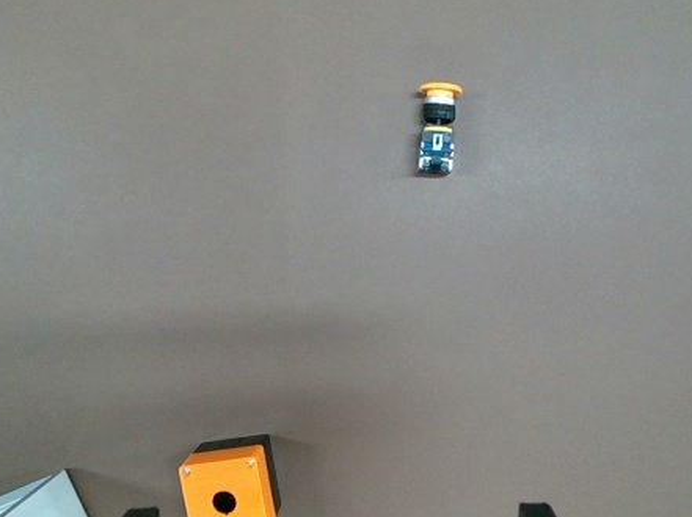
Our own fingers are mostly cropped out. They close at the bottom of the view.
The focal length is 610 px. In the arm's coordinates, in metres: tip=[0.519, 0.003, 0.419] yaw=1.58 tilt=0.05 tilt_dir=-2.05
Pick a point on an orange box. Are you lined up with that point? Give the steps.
Orange box: at (228, 477)
Spot straight below the gripper: (384, 316)
Gap right in the image ~ -0.140 m
Gap up in the image ~ -0.137 m
Image right, in the arm's axes = (cos(yaw), sin(yaw)) = (cos(1.58), sin(1.58)) = (-0.009, 1.000)
Image up, in the arm's axes = (-sin(yaw), cos(yaw)) = (-1.000, -0.009)
Move = gap right * image right + gap up * image up = -0.140 * (-0.009, 1.000) + (-0.137) * (-1.000, -0.009) = (0.138, -0.139) m
New position = tip + move = (0.519, 0.003) + (0.138, -0.139) = (0.657, -0.136) m
Distance to move = sqrt(0.138**2 + (-0.139)**2) = 0.196 m
Lined up (within 0.02 m)? 0.196 >= 0.02, so no
